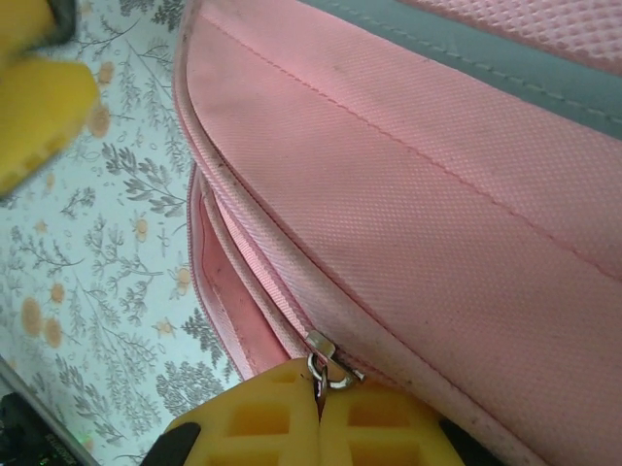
How far does the zip at <322, 346> lie from the point of view of this shot (m)? -> 0.083
How far does the point at <594, 286> lie from the point of view of this shot (m)? -> 0.065
How far does the point at <178, 437> lie from the point of view of this shot (m)? -> 0.059
How far does the point at <546, 118> lie from the point of view of this shot (m)? -> 0.075
How far does the point at <583, 180> lie from the point of view of this shot (m)? -> 0.069
How far does the point at <580, 397> lie from the point of view of this shot (m)? -> 0.061
Which one is deeper in the image, the point at <130, 188> or the point at <567, 367>? -> point at <130, 188>
